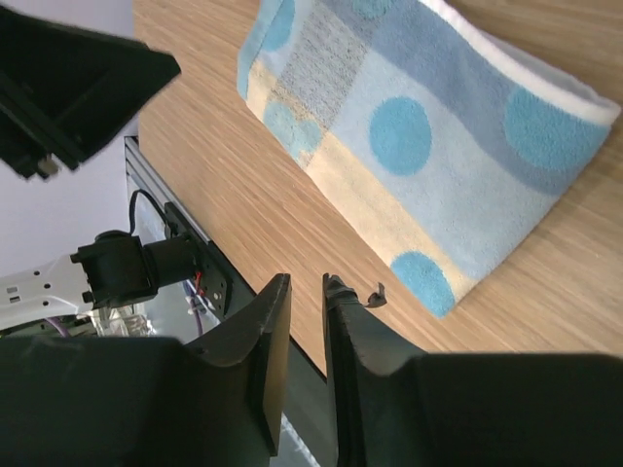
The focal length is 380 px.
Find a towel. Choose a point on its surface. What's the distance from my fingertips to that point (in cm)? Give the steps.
Where the fingertips would meet: at (305, 279), depth ≈ 14.9 cm
Towel: at (442, 138), depth ≈ 20.0 cm
Forward = object depth - fingertip depth = 20.0 - 14.9 = 5.1 cm
Right of the fingertips ≈ 7.1 cm
Down from the fingertips ≈ -6.8 cm
Distance = √(forward² + right² + down²) = √(5.1² + 7.1² + (-6.8)²) = 11.1 cm
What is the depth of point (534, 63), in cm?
16.8
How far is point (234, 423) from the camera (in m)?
0.058
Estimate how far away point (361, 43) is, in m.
0.224
